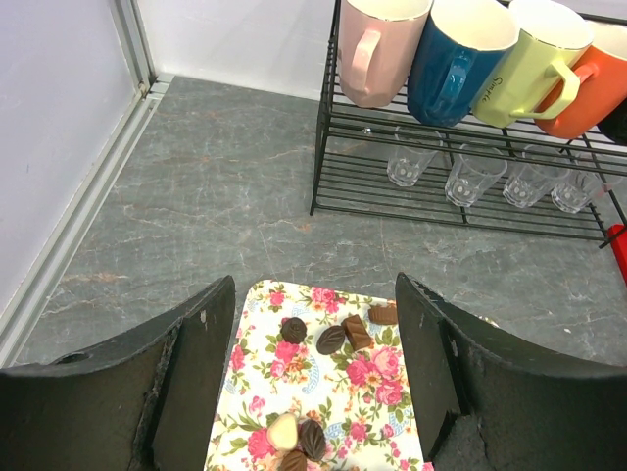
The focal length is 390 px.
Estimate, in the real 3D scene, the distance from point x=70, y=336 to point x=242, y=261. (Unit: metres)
Approximately 0.194 meters.
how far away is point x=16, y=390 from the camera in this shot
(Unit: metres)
0.043 meters or so.
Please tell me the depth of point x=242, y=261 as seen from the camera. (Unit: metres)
Estimated at 0.465 meters.
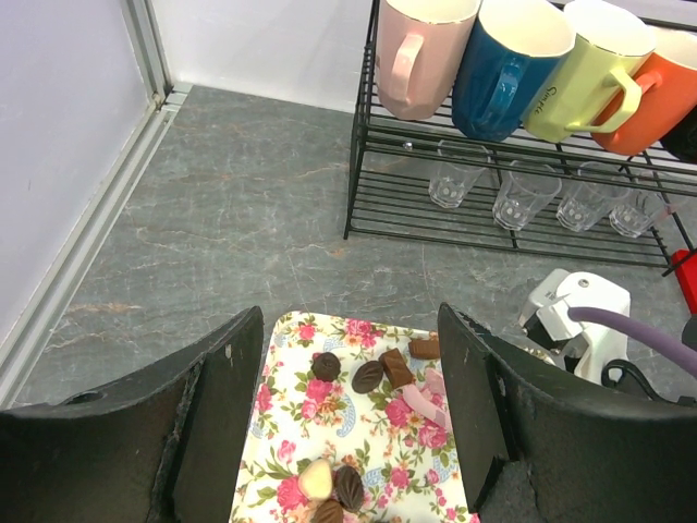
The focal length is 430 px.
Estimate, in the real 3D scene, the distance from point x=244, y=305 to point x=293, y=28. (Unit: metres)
Approximately 0.391 meters.
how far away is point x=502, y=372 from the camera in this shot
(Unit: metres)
0.088 meters or so.
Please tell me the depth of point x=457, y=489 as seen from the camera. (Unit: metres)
Estimated at 0.375 meters.
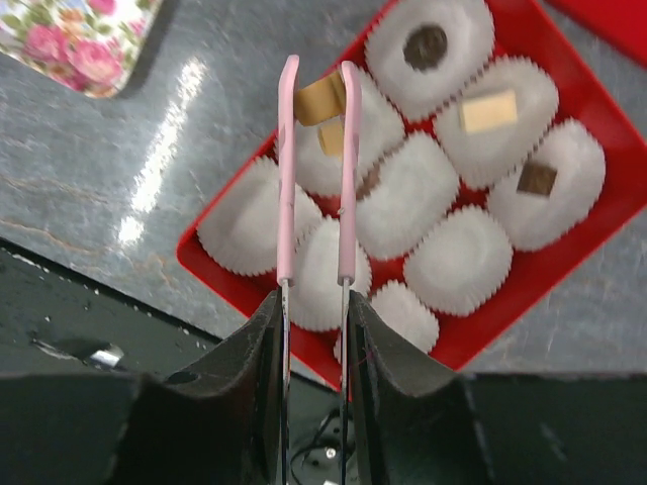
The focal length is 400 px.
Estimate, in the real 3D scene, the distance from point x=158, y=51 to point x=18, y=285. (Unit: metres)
Approximately 0.213 meters.
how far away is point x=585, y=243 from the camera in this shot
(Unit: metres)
0.261 meters or so.
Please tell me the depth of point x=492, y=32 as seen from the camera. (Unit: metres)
Estimated at 0.252 meters.
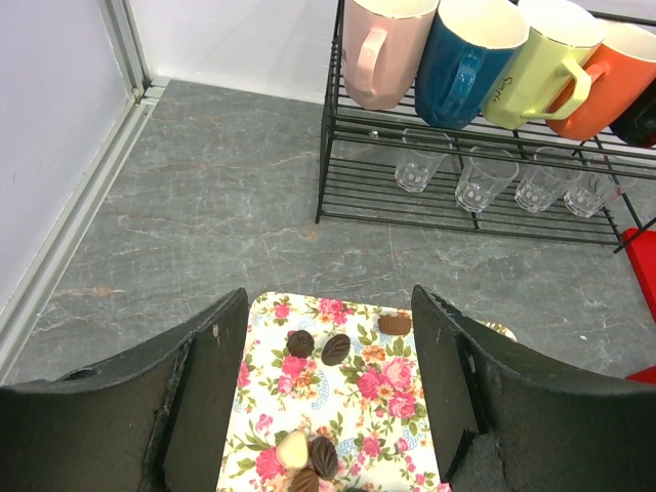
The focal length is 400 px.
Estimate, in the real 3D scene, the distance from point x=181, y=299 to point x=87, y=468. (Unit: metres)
Approximately 0.401 meters.
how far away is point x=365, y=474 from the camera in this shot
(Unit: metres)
0.362 meters or so.
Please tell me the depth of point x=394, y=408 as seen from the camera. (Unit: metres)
Estimated at 0.397 meters.
